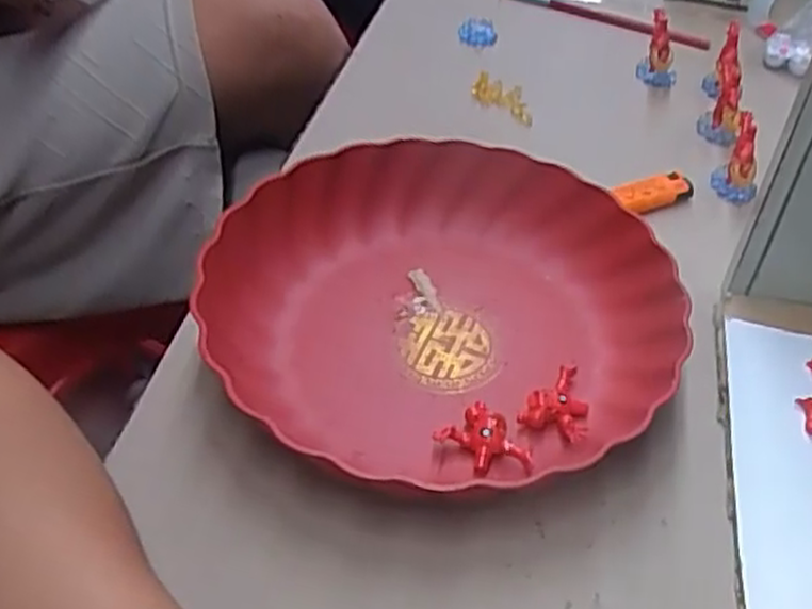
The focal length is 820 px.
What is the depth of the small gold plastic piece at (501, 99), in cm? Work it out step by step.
Edge pixels: (471, 89), (531, 116)
Physical size ≈ 5.4 cm
Size in the image = √((531 − 471)² + (116 − 89)²) = 66 px
Depth = focal length × physical size / size in the image = 820 × 5.4 / 66 = 67.1 cm
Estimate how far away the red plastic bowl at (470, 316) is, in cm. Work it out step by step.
Edge pixels: (189, 313), (690, 313)
Physical size ≈ 27.9 cm
Size in the image = 690 − 189 = 501 px
Depth = focal length × physical size / size in the image = 820 × 27.9 / 501 = 45.7 cm
